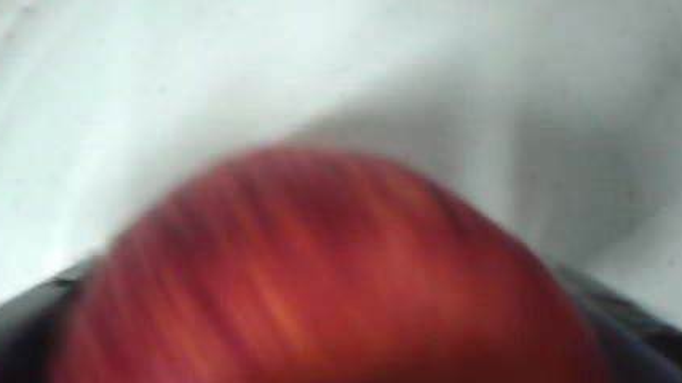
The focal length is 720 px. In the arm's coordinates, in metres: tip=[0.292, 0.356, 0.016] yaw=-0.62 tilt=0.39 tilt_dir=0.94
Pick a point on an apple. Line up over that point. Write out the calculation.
Apple: pixel (326, 350)
Going straight down, the gripper lands at: (321, 277)
Offset right in the image ≈ 0.000 m
Offset up in the image ≈ 0.003 m
Image right, in the arm's axes = (cos(yaw), sin(yaw)) = (cos(-0.62), sin(-0.62)) = (0.814, -0.581)
Image up, in the arm's axes = (-sin(yaw), cos(yaw)) = (0.581, 0.814)
Move = offset right · image right + offset up · image up = 0.000 · (0.814, -0.581) + 0.003 · (0.581, 0.814) = (0.002, 0.002) m
Target = tip + move = (0.292, 0.356) + (0.002, 0.002) = (0.294, 0.358) m
Distance to move = √(0.002² + 0.002²) = 0.003 m
Lined up to begin with (within 0.02 m)? 0.003 < 0.02, so yes
